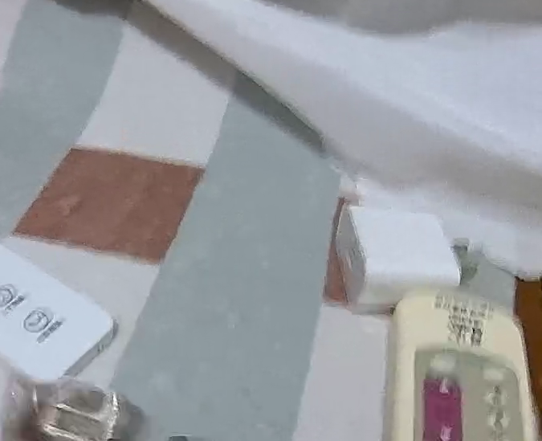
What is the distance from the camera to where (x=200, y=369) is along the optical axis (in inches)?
7.73

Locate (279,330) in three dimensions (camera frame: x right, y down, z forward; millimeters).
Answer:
(3, 39, 214)

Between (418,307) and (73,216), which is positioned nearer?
(418,307)

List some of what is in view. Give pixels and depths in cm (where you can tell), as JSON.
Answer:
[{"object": "white charger", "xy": [396, 257], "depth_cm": 21.8}, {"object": "cream remote", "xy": [463, 414], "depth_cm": 17.7}, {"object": "clear crystal keychain", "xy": [65, 418]}, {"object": "flat white remote", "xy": [13, 304], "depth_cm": 20.1}, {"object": "striped rug", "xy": [226, 211], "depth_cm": 25.9}]

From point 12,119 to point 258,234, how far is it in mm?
152

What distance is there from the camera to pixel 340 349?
21.2 centimetres

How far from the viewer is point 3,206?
0.810 feet

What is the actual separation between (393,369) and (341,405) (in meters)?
0.021

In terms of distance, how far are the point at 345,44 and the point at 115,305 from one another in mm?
170

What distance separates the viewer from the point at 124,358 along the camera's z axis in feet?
0.639

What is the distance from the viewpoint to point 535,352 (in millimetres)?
221

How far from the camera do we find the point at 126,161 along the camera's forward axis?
27.8cm

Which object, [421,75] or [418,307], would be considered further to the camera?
[421,75]

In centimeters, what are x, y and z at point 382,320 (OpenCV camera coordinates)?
(4.3, 3.7, 22.4)

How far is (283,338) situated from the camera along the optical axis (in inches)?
8.31

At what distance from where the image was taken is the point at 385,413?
0.610 ft

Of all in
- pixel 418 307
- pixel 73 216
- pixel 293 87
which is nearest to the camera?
pixel 418 307

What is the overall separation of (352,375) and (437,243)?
0.062 m
